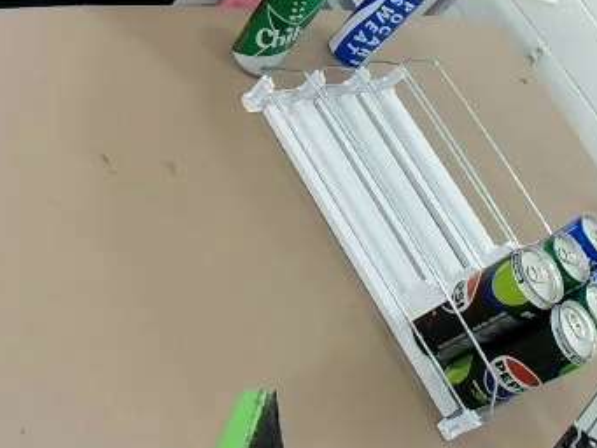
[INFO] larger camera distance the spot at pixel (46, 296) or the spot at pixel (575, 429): spot at pixel (575, 429)
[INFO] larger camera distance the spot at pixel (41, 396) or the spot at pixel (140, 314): spot at pixel (140, 314)
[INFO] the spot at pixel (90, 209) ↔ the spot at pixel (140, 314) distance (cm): 8.9
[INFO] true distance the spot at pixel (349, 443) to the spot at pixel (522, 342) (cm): 16.3
